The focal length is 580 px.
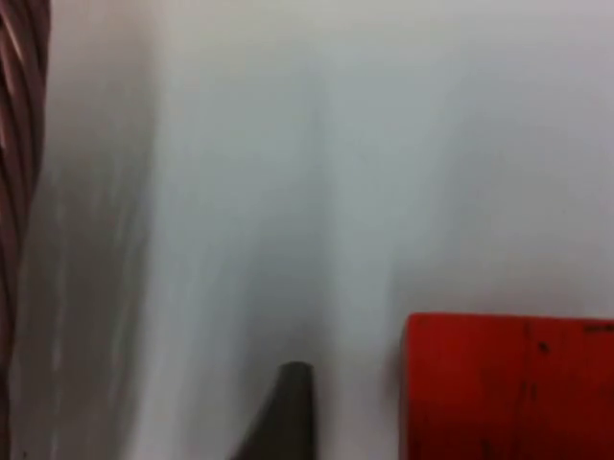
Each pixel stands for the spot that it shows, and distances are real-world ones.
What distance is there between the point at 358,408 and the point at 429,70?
0.332 ft

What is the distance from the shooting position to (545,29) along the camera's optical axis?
17.6 centimetres

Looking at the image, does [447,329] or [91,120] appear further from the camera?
[91,120]

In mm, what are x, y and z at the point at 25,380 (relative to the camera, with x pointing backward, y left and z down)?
(-164, 78, 38)

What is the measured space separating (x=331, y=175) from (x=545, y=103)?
0.065m

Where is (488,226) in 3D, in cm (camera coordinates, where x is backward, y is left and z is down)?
(-16.1, -5.0, -0.5)

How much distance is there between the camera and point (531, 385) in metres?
0.102

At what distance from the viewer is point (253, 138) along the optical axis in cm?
17.7

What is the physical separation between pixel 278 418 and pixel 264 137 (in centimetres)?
10.5

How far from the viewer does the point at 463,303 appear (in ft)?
0.513

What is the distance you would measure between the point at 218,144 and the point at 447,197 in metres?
0.070

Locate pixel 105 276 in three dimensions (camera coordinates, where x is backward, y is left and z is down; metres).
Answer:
(-0.170, 0.058, 0.009)

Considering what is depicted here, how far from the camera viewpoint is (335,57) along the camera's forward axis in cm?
18.1

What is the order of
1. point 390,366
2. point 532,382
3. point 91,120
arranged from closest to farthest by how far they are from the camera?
point 532,382, point 390,366, point 91,120

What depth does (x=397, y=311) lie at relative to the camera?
0.158 metres

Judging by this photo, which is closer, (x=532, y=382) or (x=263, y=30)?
(x=532, y=382)

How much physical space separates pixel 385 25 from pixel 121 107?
86 millimetres

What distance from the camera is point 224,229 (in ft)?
0.558

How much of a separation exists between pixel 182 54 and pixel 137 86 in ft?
0.058

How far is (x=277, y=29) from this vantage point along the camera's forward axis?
18.7 centimetres

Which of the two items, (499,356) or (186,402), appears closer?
(499,356)

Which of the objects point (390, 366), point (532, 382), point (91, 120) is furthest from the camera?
point (91, 120)

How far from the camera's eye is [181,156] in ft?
0.584
